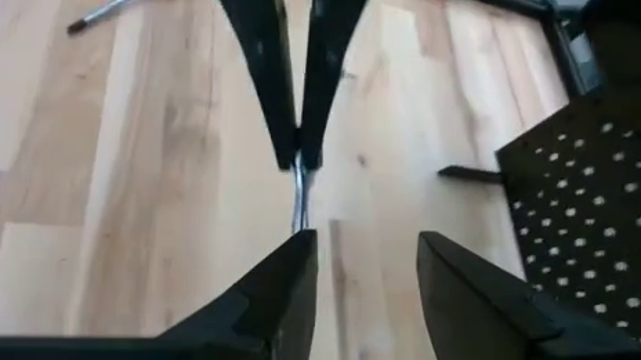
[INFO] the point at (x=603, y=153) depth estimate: 0.34 metres
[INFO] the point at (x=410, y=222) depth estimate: 0.40 metres
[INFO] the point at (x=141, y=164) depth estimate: 0.33 metres
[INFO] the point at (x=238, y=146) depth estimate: 0.36 metres
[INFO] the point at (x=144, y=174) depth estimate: 0.33 metres
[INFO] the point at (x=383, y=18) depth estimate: 0.50 metres
